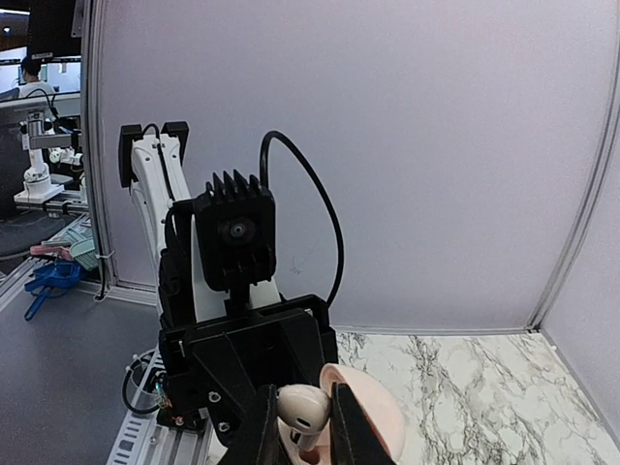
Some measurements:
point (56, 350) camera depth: 44.4 centimetres
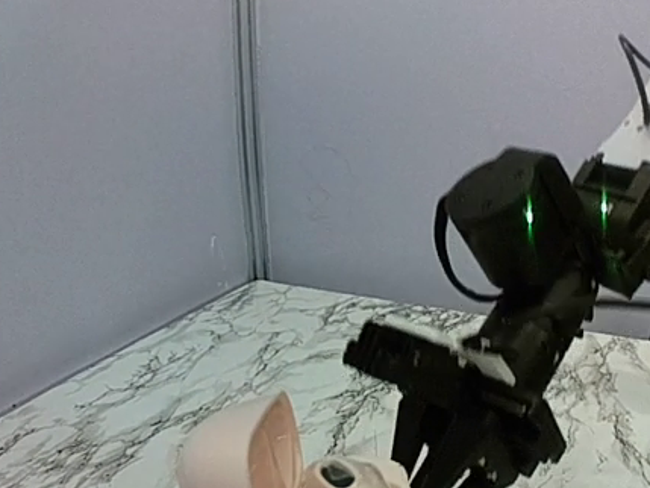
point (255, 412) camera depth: 7.7 centimetres
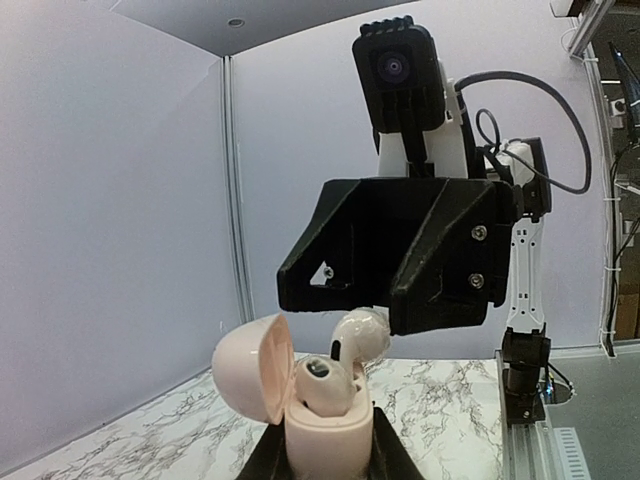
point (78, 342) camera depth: 53.1 centimetres
